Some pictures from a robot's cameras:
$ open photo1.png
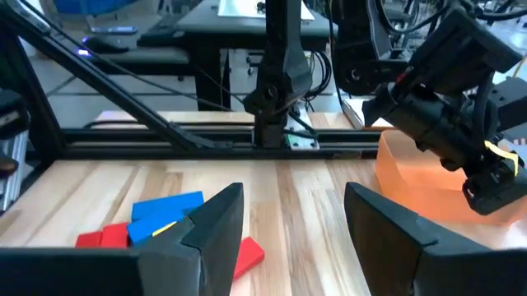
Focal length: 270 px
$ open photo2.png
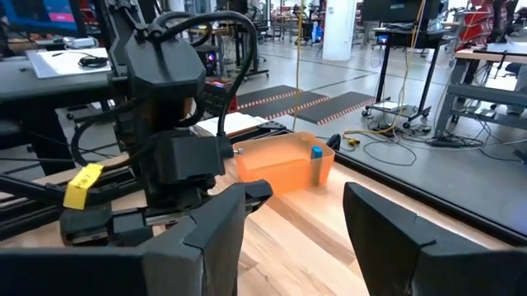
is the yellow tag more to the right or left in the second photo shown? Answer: left
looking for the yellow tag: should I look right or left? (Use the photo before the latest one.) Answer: right
